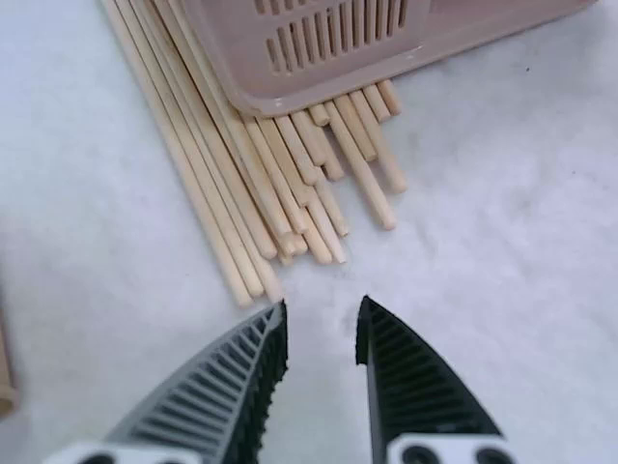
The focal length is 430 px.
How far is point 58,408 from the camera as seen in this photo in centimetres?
15.7

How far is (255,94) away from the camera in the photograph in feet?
0.553

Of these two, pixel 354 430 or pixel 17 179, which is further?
pixel 17 179

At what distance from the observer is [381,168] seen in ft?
0.509

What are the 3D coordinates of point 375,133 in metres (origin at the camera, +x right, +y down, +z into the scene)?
(0.023, -0.035, 0.153)

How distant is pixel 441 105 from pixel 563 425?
0.109m

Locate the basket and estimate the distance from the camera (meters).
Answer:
(367,49), 0.164 meters

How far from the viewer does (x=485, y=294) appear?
0.458 feet

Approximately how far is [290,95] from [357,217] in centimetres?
5.5

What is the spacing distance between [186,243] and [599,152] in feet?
0.471

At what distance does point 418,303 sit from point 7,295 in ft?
0.519

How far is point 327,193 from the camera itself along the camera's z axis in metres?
0.151

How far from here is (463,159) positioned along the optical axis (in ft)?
0.497

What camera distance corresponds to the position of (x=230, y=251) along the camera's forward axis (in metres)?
0.153

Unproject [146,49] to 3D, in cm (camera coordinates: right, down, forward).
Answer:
(-6.8, -7.6, 18.1)

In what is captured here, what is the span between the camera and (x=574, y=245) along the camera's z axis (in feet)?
0.452

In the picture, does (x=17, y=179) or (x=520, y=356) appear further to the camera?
(x=17, y=179)
